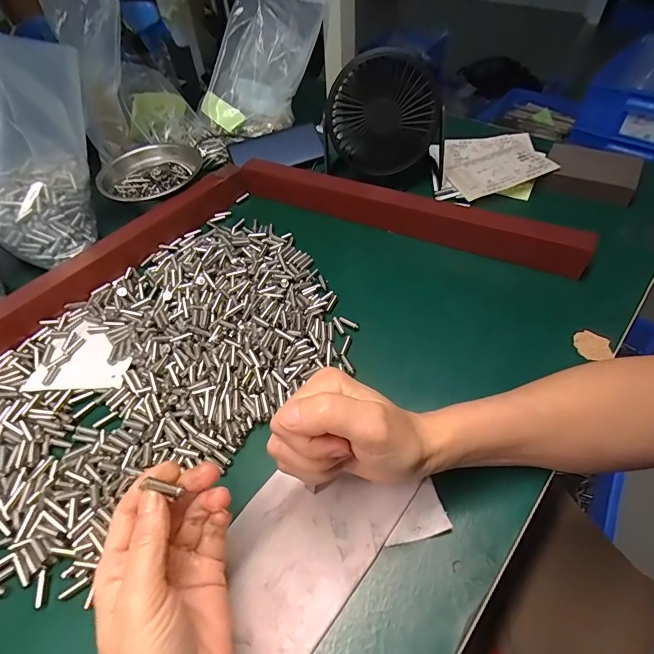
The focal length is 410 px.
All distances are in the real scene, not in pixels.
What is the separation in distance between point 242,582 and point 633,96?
3.817 feet

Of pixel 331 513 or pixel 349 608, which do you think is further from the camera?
pixel 331 513

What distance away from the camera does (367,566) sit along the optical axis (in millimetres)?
254

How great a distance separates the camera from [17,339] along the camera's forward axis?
401mm

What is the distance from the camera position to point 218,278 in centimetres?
42.0

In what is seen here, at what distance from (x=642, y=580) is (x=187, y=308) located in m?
0.520

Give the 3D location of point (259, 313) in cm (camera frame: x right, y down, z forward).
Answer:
(-6.4, -1.3, 38.6)

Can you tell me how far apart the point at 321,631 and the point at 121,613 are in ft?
0.368

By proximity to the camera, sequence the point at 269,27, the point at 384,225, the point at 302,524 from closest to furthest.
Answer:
the point at 302,524 < the point at 384,225 < the point at 269,27

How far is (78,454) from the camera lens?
1.036 ft

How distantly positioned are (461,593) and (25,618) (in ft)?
0.891

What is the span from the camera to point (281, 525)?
0.274 metres

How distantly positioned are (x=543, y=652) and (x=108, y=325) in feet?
1.663

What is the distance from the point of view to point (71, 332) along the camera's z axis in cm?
39.3

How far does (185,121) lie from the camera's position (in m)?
0.595

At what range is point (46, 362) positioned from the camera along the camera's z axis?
1.229 feet

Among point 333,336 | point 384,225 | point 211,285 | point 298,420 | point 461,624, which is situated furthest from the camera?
point 384,225

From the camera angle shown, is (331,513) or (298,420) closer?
(298,420)

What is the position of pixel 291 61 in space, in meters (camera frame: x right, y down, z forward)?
(-0.049, -0.365, 0.558)

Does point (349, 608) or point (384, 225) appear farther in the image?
point (384, 225)

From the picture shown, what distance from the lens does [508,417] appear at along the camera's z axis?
242mm

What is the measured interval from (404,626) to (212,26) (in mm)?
821

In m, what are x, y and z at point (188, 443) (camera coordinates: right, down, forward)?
(-0.107, 0.090, 0.314)
